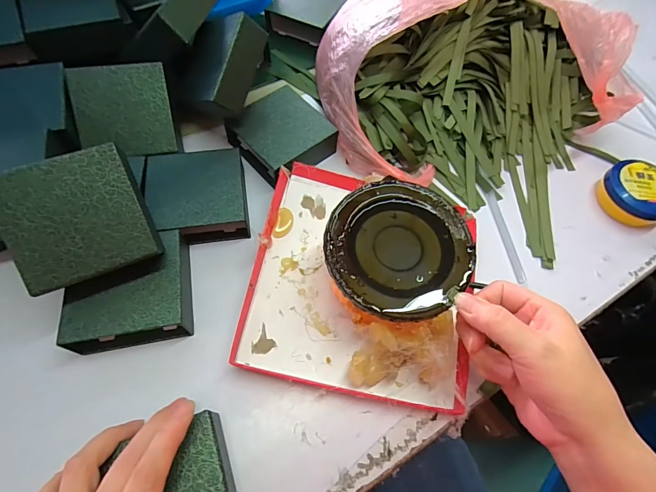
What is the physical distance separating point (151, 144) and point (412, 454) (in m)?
0.377

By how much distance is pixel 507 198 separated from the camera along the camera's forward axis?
0.413 m

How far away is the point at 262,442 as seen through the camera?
0.947 ft

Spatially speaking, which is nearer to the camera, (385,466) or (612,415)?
(612,415)

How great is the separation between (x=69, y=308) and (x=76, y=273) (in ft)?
0.130

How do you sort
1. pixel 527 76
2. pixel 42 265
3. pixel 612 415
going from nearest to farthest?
pixel 612 415
pixel 42 265
pixel 527 76

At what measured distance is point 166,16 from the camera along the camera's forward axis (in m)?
0.352

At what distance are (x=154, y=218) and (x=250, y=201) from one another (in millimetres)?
100

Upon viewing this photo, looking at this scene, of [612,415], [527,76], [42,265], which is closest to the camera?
[612,415]

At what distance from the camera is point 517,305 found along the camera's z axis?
0.266 meters

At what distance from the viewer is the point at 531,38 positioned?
0.476 metres

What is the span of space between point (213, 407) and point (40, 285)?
157 mm

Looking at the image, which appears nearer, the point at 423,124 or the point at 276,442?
the point at 276,442

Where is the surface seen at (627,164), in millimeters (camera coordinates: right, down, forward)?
(329, -89, 404)

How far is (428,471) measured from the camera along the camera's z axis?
0.383m

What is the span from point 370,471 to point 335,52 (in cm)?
42.4

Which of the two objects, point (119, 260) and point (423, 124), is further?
point (423, 124)

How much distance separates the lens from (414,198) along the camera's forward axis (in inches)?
11.95

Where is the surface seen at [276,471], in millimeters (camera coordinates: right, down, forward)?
(-40, 173, 281)

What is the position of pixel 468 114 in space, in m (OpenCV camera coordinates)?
(0.167, -0.156, 0.437)

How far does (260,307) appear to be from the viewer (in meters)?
0.329

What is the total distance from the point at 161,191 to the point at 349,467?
0.292 meters

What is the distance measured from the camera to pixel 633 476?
21.4 cm
